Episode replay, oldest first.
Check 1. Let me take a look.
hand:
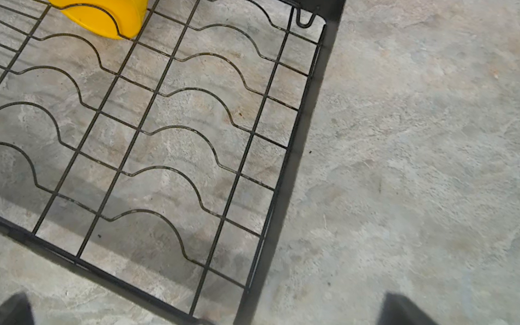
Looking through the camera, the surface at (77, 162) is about 30 cm away.
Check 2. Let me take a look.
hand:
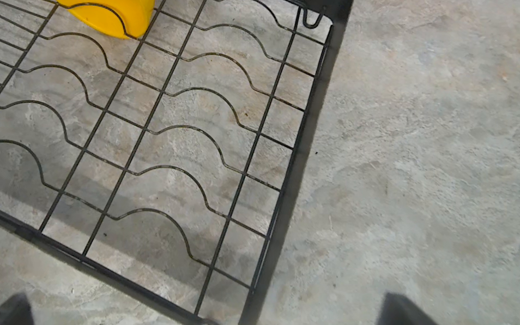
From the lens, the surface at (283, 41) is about 36 cm away.
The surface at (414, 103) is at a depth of 38 cm.
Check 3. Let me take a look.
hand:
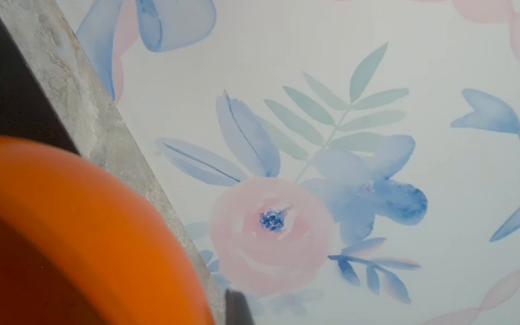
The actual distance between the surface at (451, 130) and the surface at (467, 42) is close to 7 cm.
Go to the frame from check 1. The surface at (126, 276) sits 29 cm from the camera.
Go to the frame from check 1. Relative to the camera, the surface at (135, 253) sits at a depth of 29 cm.
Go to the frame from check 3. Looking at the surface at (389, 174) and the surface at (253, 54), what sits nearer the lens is the surface at (253, 54).
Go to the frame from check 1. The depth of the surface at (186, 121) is 32 cm.
